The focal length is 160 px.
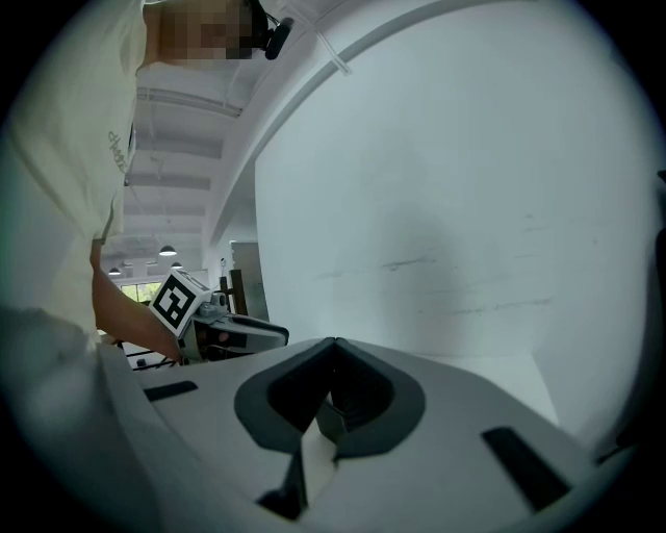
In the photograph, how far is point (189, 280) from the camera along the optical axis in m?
0.18

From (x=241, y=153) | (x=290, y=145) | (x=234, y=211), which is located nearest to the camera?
(x=290, y=145)

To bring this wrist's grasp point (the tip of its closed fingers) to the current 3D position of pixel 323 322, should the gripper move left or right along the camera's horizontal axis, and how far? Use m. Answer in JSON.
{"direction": "left", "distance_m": 0.040}

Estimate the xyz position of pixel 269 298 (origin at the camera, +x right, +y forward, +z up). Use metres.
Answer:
(-0.449, 1.038, -0.231)

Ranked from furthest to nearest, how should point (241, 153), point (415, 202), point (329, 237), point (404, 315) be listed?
point (241, 153) → point (329, 237) → point (404, 315) → point (415, 202)

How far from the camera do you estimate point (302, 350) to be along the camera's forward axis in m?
0.09

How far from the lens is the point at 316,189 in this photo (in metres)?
0.64

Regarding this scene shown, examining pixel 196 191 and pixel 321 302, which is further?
pixel 196 191

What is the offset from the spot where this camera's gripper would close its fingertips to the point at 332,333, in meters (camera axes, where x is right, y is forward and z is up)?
(0.002, 0.535, -0.240)

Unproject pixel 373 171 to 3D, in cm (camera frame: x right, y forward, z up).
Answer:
(12.9, 46.4, 30.8)

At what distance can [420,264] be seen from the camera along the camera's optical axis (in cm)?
39.7

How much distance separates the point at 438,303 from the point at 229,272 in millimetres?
2177

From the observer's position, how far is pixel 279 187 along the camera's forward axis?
85.6 cm

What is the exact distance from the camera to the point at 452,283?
1.128 feet

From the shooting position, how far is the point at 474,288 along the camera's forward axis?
30.7 cm

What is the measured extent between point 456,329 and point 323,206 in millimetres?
622

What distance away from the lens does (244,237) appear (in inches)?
148.19

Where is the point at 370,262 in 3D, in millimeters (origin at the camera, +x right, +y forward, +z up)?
(121, 501, 7)

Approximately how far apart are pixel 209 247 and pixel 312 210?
387.7 centimetres

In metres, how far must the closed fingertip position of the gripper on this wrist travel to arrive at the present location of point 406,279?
0.39

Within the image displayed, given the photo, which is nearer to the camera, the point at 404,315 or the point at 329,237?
the point at 404,315

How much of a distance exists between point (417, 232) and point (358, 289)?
0.881ft

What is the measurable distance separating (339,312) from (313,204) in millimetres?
471

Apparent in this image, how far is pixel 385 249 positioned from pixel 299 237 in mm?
439

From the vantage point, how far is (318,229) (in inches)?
25.65

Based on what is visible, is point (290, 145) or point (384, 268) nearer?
point (384, 268)

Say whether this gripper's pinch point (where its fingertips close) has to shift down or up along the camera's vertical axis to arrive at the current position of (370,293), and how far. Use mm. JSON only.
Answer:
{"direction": "down", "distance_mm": 39}
